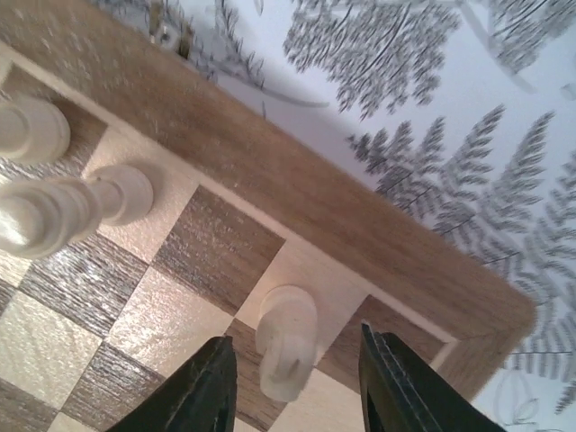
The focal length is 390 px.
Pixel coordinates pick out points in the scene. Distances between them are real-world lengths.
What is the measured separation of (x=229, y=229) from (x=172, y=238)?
1.8 cm

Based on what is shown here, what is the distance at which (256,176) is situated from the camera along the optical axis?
0.372 feet

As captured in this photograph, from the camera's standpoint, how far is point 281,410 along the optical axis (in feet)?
0.414

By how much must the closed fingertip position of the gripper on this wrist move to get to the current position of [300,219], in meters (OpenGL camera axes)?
(-0.001, 0.034, -0.020)

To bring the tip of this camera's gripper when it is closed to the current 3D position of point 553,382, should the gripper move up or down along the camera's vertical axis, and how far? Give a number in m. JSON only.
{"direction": "down", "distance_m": 0.032}

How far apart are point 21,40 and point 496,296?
0.517 ft

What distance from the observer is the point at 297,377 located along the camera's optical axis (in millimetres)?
88

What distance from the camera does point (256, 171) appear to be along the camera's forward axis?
11.3 centimetres

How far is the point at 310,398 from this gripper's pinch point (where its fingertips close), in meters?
0.039

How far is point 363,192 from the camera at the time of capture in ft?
0.373

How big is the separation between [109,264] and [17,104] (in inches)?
1.94

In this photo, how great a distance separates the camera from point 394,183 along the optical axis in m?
0.137

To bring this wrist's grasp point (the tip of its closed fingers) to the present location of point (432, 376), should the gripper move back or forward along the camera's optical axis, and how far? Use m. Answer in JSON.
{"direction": "back", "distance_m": 0.027}

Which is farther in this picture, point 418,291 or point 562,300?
point 562,300

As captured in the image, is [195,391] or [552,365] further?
[552,365]

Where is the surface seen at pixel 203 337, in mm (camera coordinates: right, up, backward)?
(-27, -39, -122)

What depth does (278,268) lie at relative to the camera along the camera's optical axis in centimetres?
11.8

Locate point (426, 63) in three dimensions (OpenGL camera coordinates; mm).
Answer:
(47, 52, -130)

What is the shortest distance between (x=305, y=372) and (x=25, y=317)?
0.092 meters

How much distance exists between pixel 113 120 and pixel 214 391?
79mm

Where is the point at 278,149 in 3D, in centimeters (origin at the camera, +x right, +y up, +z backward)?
(-0.3, 1.9, -11.2)

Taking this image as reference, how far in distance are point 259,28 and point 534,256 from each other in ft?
0.422

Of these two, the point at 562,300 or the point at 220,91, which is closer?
the point at 220,91

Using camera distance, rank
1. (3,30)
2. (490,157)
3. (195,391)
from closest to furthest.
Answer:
(195,391) → (3,30) → (490,157)

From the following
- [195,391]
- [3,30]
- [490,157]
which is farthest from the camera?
[490,157]

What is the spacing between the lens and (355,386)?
124 millimetres

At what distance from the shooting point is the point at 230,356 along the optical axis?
9.3 cm
